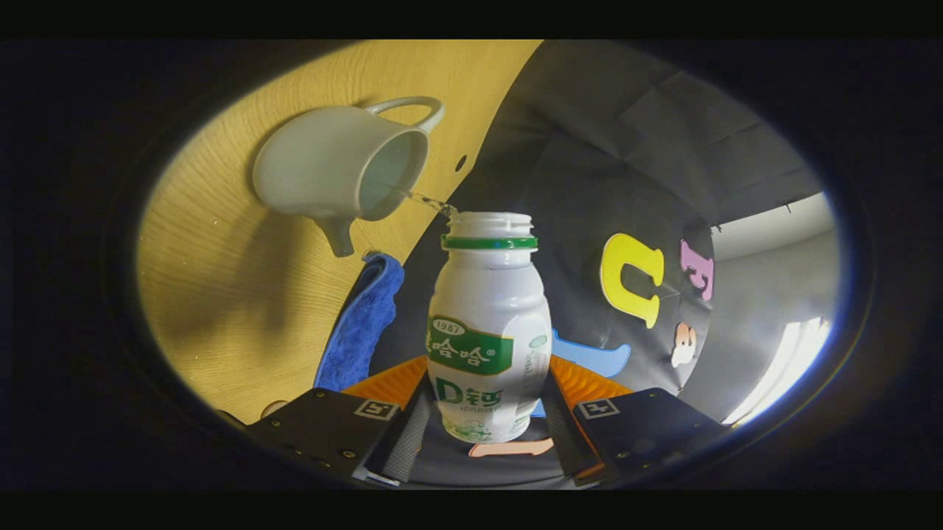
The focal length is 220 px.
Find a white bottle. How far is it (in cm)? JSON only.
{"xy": [489, 336], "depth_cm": 8.5}
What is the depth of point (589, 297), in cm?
53.8
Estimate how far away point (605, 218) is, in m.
0.567
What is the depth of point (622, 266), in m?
0.543
